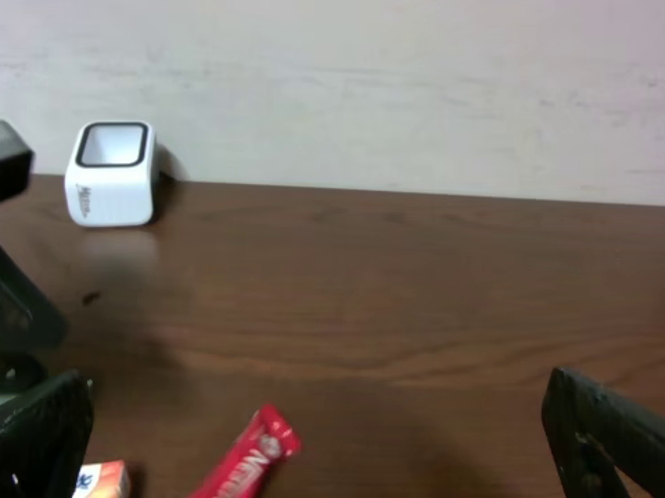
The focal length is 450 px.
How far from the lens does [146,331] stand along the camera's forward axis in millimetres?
352

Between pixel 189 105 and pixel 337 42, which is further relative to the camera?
pixel 189 105

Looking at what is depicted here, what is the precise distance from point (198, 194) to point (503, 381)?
0.419 meters

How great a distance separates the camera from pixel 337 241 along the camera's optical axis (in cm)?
49.8

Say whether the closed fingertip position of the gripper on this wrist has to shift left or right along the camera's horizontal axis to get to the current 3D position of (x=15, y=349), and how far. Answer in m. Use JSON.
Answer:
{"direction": "left", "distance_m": 0.116}

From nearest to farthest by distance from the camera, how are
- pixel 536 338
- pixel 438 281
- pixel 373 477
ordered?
1. pixel 373 477
2. pixel 536 338
3. pixel 438 281

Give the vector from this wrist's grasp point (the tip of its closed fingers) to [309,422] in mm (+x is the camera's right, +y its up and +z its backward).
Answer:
(-10, -79, -197)

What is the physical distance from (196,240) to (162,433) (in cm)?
24.4

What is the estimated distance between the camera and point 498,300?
42.5cm

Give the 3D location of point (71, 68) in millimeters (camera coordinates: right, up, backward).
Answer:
(-319, 221, -529)

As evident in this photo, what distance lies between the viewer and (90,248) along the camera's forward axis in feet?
1.477

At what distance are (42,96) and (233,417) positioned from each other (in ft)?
1.637

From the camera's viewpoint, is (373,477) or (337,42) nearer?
(373,477)

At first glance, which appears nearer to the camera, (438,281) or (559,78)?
(438,281)

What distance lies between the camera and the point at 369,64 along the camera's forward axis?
536 mm

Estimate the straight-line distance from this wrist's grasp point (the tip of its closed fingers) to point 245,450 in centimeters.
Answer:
17.7

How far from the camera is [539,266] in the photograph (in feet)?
1.585

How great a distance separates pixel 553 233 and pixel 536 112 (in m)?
0.153

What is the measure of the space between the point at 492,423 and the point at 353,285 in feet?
0.563

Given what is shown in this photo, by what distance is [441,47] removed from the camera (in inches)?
20.83

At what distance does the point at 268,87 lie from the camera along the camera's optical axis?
548 mm

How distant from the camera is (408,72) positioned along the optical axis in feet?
1.781

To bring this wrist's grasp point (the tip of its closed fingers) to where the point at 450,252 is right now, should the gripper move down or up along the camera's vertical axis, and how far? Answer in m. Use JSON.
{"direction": "up", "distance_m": 0.031}

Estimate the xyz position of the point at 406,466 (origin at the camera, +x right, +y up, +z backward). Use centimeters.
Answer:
(4.4, -13.1, -27.1)

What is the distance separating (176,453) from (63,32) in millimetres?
503

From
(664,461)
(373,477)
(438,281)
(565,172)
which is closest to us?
(664,461)

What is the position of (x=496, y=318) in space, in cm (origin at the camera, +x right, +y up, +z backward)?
(14.4, -6.1, -40.2)
